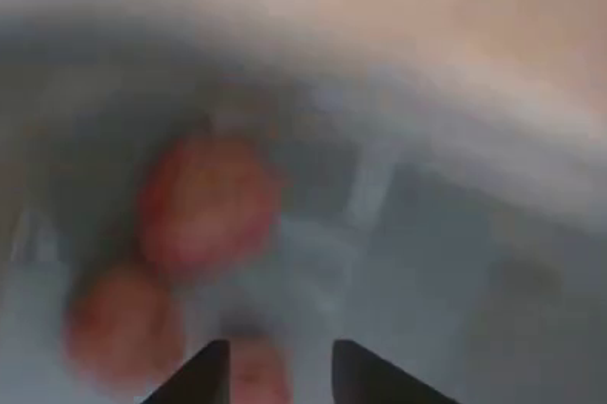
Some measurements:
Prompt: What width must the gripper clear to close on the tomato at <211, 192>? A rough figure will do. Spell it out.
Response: Three centimetres

